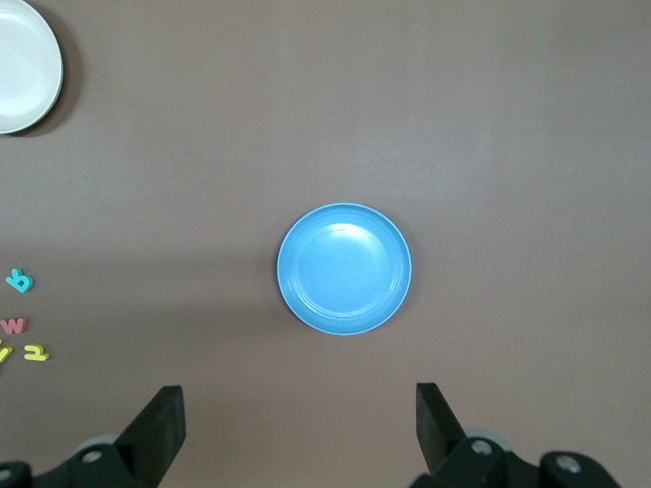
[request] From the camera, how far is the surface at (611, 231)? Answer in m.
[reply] ~0.590 metres.
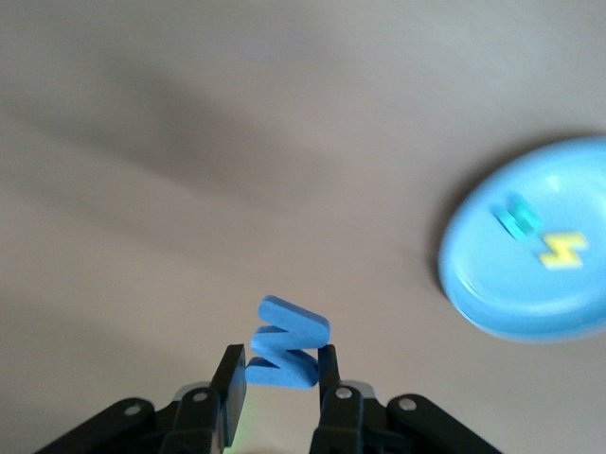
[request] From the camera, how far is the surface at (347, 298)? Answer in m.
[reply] ~0.374 metres.
